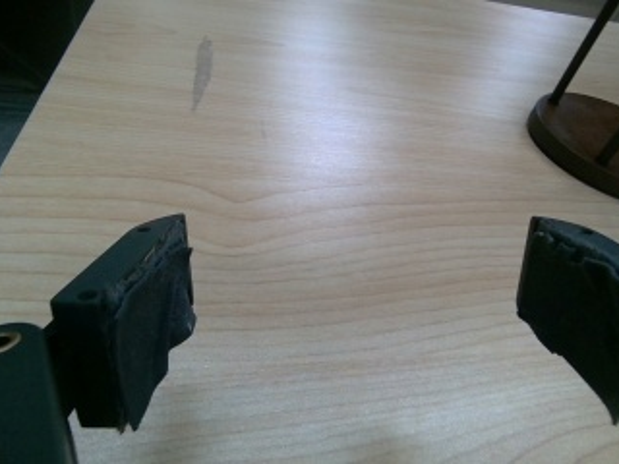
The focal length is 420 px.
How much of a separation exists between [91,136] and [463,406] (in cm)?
18.5

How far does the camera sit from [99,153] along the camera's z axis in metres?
0.18

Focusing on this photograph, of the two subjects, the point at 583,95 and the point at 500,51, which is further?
the point at 500,51

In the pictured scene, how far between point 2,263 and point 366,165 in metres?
0.15

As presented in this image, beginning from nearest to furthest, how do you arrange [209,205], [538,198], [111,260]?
[111,260]
[209,205]
[538,198]

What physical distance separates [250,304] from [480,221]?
4.61 inches

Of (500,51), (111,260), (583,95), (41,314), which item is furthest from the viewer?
(500,51)

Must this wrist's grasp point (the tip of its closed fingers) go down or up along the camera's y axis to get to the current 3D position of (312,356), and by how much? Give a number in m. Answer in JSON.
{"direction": "down", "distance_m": 0.032}

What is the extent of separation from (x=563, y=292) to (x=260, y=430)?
0.273 ft

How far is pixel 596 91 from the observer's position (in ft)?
1.12

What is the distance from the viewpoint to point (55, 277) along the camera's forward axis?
136mm

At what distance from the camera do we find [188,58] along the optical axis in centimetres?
25.4

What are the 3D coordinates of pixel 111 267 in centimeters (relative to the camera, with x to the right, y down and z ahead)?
(-3.4, 0.6, 7.3)

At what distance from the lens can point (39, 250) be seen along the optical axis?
0.14 metres

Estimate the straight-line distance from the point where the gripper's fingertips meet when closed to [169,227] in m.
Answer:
0.05

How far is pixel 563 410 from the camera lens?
135mm

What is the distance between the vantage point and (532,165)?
0.24 metres

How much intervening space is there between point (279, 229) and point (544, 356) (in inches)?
4.27

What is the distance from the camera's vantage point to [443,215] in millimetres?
194

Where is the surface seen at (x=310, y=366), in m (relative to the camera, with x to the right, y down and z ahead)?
(0.000, 0.042, 0.130)

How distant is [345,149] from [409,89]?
0.10m

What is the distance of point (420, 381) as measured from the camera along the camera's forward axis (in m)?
0.13

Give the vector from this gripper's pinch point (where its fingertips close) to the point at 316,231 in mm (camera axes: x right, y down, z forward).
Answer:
(-8, -8, 58)

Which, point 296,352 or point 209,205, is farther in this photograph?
point 209,205

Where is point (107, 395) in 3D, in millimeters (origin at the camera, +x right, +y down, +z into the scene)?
(-33, 27, 69)

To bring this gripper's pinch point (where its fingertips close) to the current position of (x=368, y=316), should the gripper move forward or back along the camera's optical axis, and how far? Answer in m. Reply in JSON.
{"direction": "forward", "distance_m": 0.034}

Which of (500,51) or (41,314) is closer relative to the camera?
(41,314)
